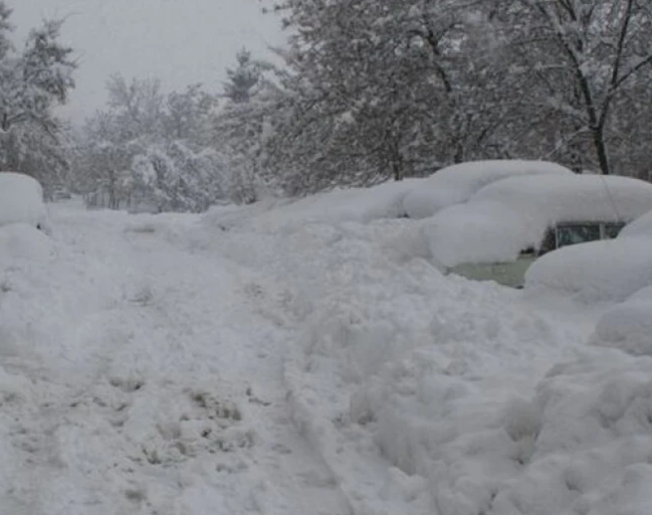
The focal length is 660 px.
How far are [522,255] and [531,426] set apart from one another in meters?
5.25

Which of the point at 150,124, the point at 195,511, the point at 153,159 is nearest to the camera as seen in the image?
the point at 195,511

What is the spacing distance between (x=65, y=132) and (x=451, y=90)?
18.3m

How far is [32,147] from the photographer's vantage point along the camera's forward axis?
26.8 metres

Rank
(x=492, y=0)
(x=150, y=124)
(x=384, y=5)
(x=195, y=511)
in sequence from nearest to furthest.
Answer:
(x=195, y=511) < (x=492, y=0) < (x=384, y=5) < (x=150, y=124)

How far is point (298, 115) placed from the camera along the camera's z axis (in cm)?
2096

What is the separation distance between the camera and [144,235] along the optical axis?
2256 centimetres

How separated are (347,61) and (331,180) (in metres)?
4.62

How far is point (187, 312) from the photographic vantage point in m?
8.84

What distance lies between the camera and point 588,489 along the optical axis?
3172mm

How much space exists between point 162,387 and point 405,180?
1195cm

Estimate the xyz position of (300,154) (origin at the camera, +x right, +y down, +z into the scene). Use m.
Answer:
(-0.84, -3.43, 21.77)

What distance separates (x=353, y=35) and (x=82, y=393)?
53.3 ft

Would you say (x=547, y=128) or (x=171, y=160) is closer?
(x=547, y=128)

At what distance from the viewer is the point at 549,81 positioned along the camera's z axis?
1814 centimetres

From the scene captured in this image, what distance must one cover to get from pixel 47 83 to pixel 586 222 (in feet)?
80.3

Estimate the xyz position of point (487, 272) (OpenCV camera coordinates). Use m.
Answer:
(2.18, 0.19, 8.94)

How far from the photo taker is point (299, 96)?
68.2 ft

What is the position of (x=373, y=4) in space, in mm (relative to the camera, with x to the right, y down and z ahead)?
(1421, -7628, 19768)

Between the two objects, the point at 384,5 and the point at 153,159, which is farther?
the point at 153,159

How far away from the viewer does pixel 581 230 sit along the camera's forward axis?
9.13m

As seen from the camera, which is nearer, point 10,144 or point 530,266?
point 530,266

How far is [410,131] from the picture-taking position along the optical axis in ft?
67.7
